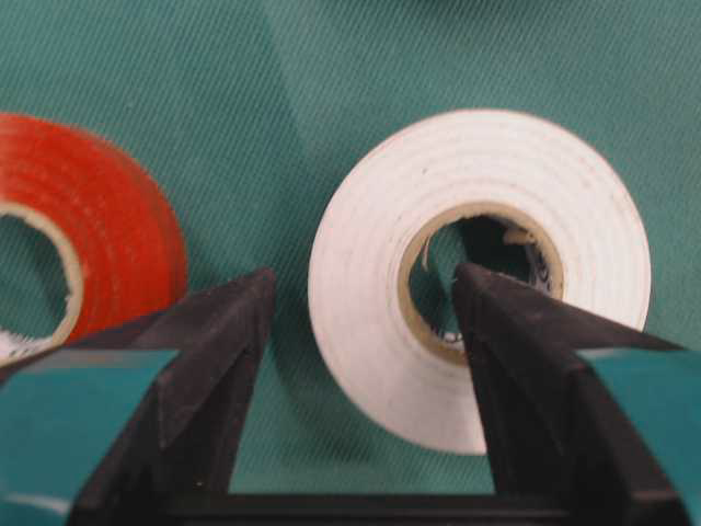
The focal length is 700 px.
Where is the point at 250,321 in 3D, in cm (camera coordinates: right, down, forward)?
(-1.9, 1.4, 14.8)

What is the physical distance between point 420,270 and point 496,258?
1.9 centimetres

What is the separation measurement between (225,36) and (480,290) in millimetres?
85

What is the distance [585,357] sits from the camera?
99 millimetres

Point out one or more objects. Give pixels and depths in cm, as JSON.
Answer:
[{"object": "tan cardboard core", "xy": [404, 276], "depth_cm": 15.1}]

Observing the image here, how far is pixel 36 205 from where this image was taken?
0.490 feet

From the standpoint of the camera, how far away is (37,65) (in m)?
0.165

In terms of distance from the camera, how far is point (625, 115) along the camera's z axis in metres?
0.167

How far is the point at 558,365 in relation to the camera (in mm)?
98

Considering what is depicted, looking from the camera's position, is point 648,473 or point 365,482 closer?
point 648,473

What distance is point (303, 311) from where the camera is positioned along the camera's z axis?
6.76 inches

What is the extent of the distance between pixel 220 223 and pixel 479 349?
69 millimetres

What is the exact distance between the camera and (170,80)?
0.166 metres

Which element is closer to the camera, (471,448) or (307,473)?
(471,448)

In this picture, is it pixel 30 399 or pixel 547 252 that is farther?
pixel 547 252

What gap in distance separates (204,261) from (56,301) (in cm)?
3.8

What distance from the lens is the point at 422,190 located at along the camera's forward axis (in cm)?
14.8

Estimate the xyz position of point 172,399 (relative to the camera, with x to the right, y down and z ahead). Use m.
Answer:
(-0.025, 0.021, 0.105)
